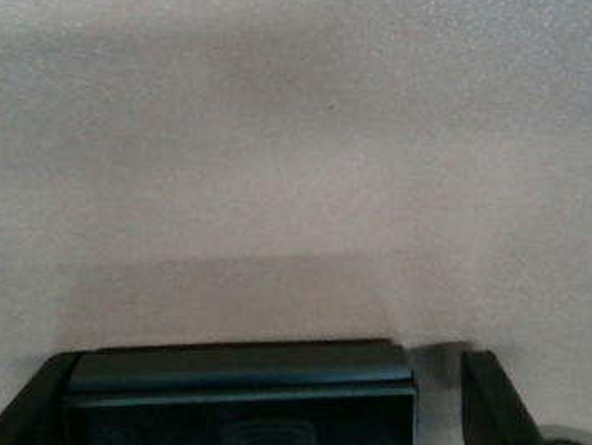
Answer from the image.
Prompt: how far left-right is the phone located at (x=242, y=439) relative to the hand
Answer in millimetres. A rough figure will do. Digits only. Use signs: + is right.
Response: -5

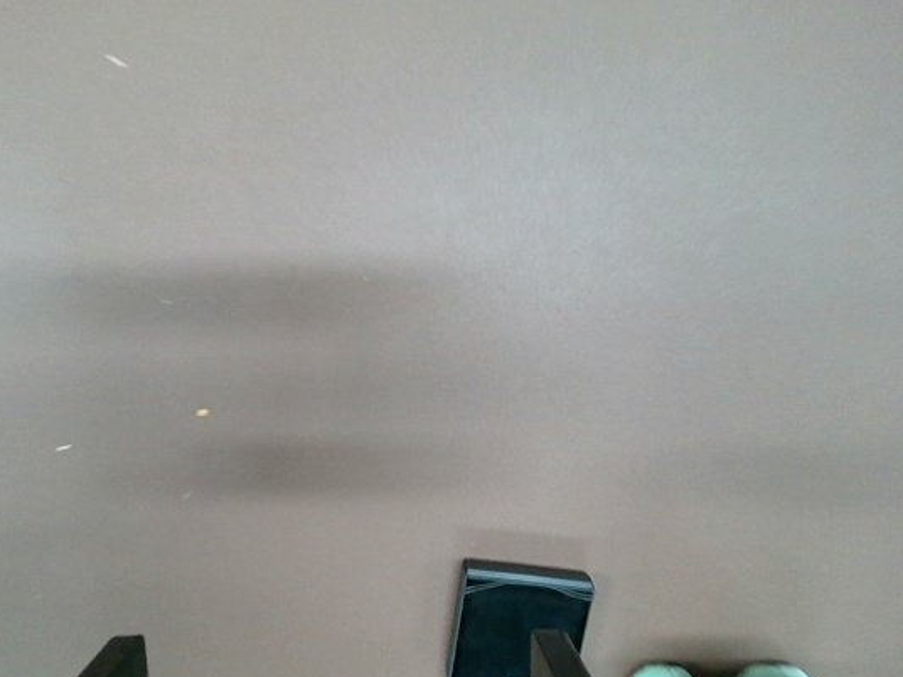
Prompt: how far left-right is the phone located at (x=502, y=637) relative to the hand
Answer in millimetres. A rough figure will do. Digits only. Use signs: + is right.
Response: +80

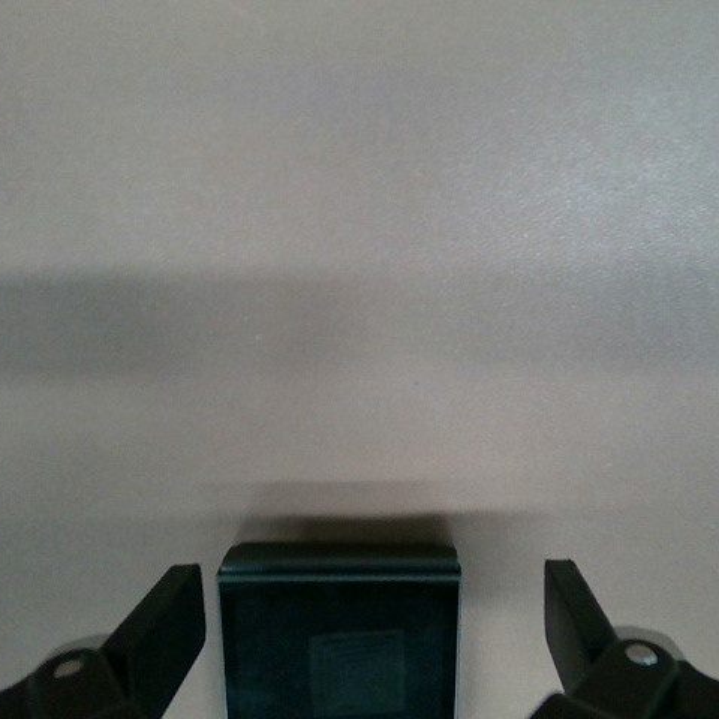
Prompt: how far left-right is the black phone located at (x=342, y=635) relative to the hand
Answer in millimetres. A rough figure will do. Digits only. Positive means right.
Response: -10

